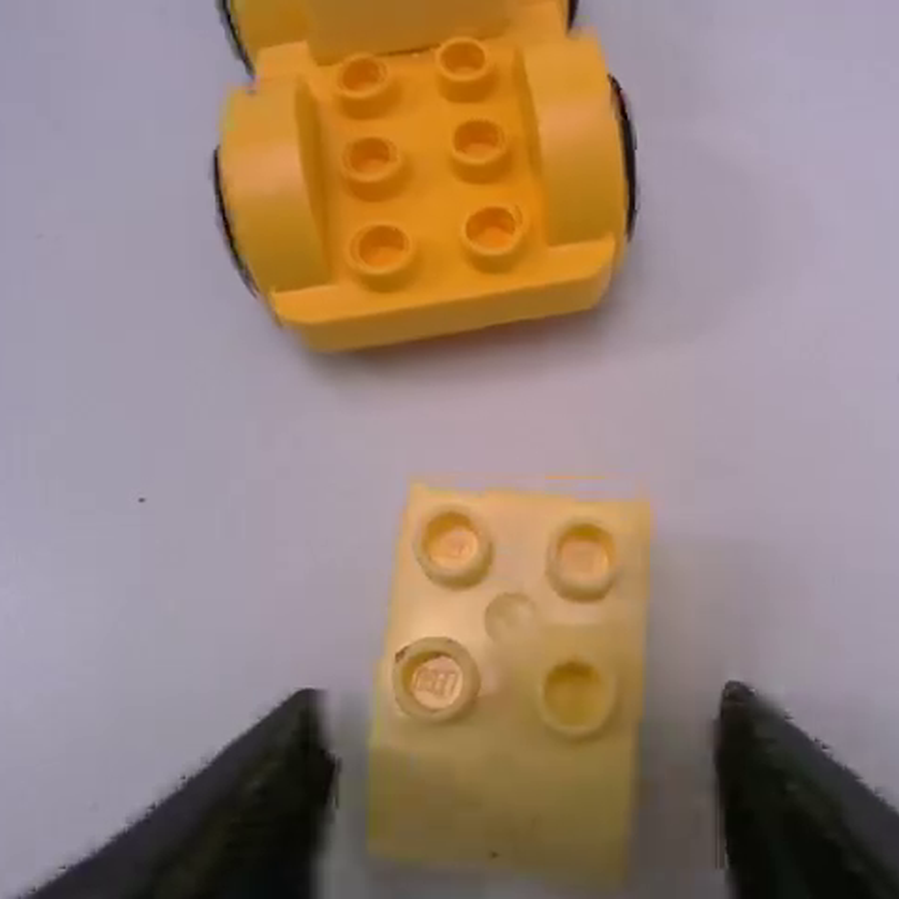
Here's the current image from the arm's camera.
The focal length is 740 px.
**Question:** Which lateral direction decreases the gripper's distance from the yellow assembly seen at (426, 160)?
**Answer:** left

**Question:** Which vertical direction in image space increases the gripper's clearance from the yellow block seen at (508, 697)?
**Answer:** down

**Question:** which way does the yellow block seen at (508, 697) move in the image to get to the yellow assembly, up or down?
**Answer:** up

